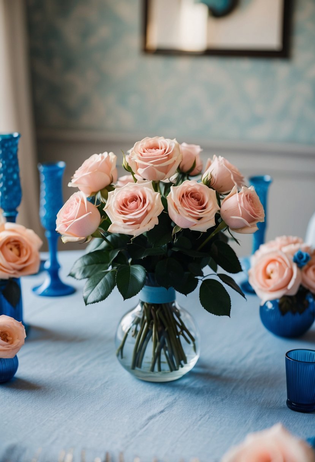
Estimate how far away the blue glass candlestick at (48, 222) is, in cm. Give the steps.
Edge pixels: (53, 163), (53, 296)
Physical size ≈ 36.0 cm
Apparent size = 296 - 163 = 133 px
Focal length ≈ 490 px
Depth = focal length · physical size / apparent size = 490 · 36.0 / 133 = 132.6 cm
